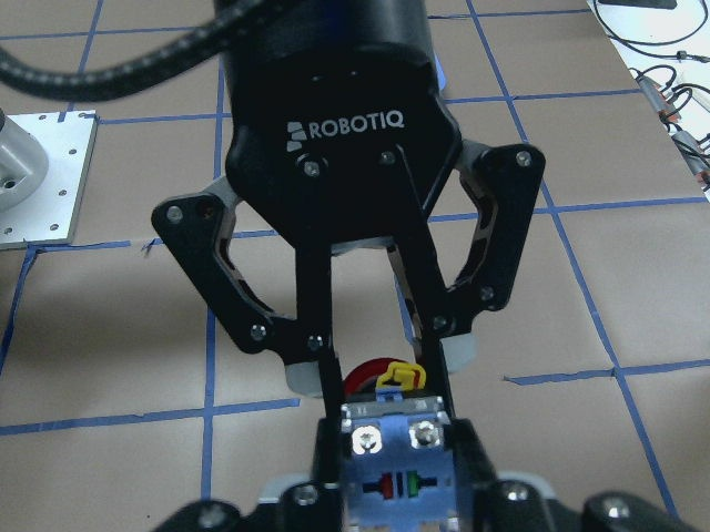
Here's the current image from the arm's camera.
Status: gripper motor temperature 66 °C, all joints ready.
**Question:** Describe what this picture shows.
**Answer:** A black Robotiq gripper is seen close up above a tan surface marked with a grid of blue tape, with a small blue part with metal screws at its fingertips and a red and yellow object behind it.

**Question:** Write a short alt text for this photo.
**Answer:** A black robotic gripper over a tan surface with blue tape lines.

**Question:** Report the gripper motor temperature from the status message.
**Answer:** 66 °C

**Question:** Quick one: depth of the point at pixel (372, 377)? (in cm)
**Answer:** 18.5

